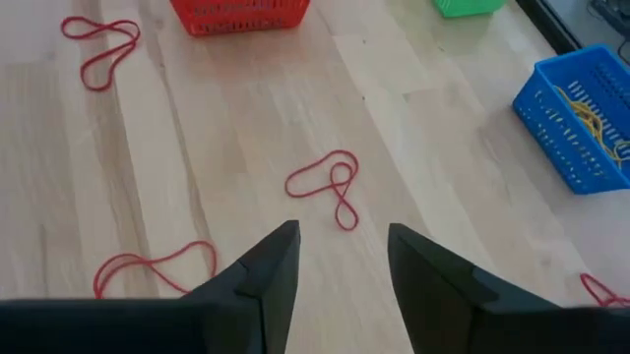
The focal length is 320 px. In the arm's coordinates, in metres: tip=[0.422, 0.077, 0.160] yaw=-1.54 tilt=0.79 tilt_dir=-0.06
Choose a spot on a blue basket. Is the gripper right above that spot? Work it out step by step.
Blue basket: at (589, 73)
Going straight down, the gripper lands at: (310, 284)
Offset right in the picture ≈ 0.324 m
Offset up in the picture ≈ 0.240 m
Picture right, in the arm's axes = (cos(yaw), sin(yaw)) = (cos(-1.54), sin(-1.54)) = (0.031, -1.000)
Picture up, in the arm's axes = (-sin(yaw), cos(yaw)) = (1.000, 0.031)
Move = offset right × picture right + offset up × picture up = 0.324 × (0.031, -1.000) + 0.240 × (1.000, 0.031) = (0.250, -0.317) m
New position = tip + move = (0.422, 0.077) + (0.250, -0.317) = (0.672, -0.240) m
Distance to move = √(0.250² + (-0.317)²) = 0.404 m
Lined up (within 0.02 m)? 0.404 ≥ 0.02, so no
